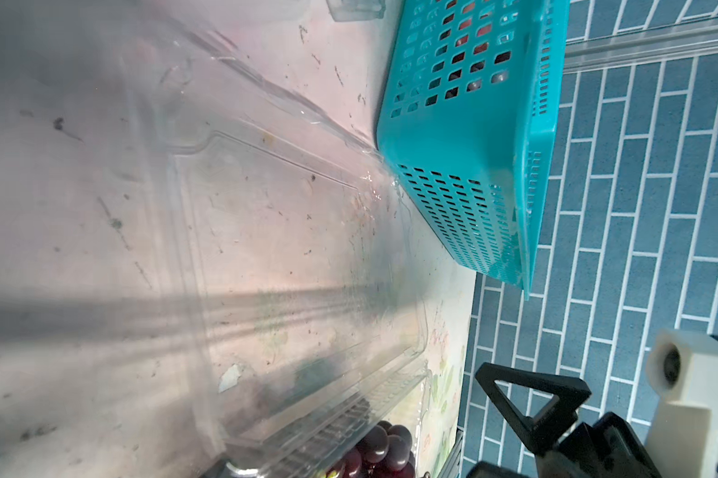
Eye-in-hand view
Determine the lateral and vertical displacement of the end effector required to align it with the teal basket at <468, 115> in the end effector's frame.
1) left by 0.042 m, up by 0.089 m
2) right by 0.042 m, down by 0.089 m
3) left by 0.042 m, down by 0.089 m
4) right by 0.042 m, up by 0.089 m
4

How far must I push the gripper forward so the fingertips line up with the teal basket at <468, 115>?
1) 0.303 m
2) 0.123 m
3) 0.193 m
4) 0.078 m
2

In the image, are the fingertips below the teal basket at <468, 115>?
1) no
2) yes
2

